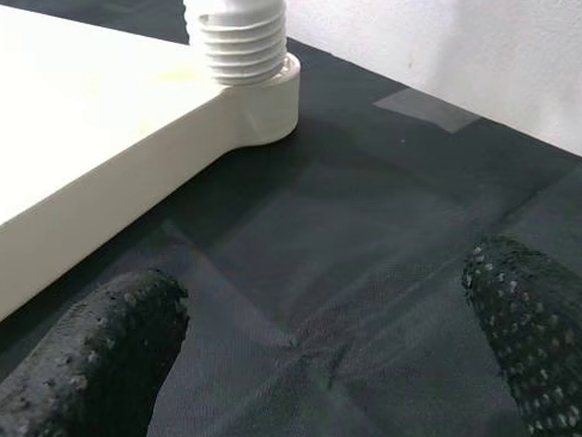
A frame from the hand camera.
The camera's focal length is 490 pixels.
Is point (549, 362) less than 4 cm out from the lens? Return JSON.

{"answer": false}

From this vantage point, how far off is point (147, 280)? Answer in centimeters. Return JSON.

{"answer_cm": 8.7}

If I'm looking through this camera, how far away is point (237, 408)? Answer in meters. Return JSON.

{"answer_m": 0.151}

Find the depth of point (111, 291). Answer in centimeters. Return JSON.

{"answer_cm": 8.0}

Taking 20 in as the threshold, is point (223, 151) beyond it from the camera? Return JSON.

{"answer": false}

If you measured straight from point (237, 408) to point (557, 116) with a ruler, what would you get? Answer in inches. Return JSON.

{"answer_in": 11.1}

